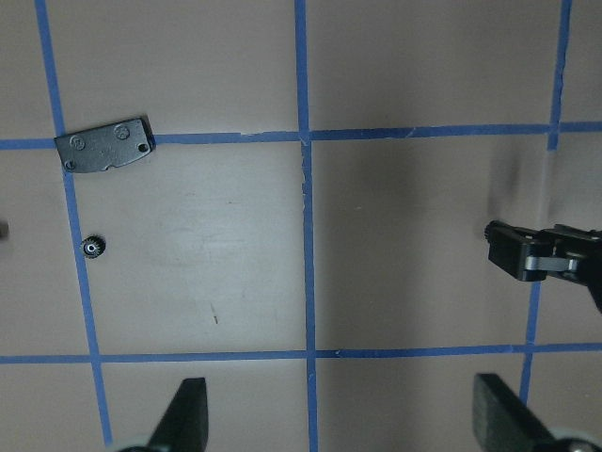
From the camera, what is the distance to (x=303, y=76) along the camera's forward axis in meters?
0.414

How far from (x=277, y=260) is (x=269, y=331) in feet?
0.274

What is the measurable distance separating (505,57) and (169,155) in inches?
13.18

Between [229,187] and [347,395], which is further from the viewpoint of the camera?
[347,395]

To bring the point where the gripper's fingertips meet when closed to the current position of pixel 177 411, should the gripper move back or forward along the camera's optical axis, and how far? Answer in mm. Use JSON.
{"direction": "back", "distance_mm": 38}

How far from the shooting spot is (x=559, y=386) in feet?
1.627

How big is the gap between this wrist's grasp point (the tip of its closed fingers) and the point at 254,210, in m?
0.302

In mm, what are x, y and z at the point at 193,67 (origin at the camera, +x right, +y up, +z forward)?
(-104, 151, 412)

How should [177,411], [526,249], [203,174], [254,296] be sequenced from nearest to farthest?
1. [177,411]
2. [526,249]
3. [203,174]
4. [254,296]

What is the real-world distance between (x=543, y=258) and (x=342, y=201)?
190mm

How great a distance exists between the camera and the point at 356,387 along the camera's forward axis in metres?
0.497

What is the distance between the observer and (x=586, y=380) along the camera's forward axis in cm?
49.4

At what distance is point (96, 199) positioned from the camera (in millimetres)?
444

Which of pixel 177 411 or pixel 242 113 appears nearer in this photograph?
pixel 177 411

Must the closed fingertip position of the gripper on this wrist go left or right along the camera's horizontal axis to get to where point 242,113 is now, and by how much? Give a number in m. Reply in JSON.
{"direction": "left", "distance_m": 0.072}

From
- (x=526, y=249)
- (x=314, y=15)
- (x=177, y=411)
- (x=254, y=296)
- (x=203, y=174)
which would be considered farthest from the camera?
(x=254, y=296)

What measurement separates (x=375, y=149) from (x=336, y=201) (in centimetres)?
6.4

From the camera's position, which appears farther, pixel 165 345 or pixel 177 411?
pixel 165 345

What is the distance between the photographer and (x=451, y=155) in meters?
0.431

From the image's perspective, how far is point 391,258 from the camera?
1.505 ft

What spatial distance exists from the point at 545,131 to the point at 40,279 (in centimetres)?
53.9

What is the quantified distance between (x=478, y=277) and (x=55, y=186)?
44.6 centimetres

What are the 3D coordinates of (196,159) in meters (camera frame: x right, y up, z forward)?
(-0.107, 0.068, 0.434)

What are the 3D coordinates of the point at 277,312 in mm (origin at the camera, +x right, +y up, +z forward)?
(-29, -92, 474)

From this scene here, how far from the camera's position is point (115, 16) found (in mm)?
401

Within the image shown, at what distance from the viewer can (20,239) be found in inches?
17.90

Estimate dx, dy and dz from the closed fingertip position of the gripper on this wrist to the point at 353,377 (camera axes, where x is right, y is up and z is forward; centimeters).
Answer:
(4.4, -11.1, 33.4)
